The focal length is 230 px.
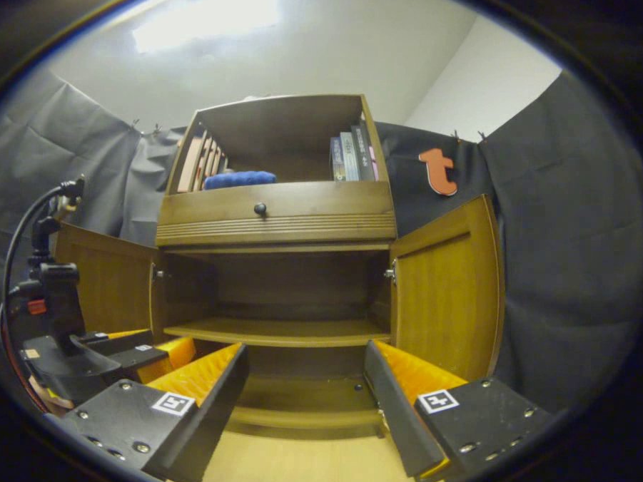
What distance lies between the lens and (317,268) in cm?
80.8

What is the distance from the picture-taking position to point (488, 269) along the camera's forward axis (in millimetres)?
174

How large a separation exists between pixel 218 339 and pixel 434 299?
45.2 cm

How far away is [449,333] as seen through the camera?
0.228 meters

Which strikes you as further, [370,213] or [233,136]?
[233,136]

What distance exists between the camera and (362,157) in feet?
1.987

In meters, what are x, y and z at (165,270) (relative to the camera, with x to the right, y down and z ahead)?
(-0.387, 0.080, 0.466)

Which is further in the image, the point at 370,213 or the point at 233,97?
the point at 233,97

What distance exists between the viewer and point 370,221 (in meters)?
0.460

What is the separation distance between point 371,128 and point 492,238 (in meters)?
0.537

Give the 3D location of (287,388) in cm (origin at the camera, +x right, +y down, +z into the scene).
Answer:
(-11.2, 58.9, 63.7)

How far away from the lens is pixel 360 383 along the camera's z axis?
0.670m

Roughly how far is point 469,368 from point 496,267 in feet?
0.417

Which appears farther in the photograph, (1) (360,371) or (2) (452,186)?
(2) (452,186)

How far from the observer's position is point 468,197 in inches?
36.10

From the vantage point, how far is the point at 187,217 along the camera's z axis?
45.0 centimetres

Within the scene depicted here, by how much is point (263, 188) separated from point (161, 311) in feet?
1.369
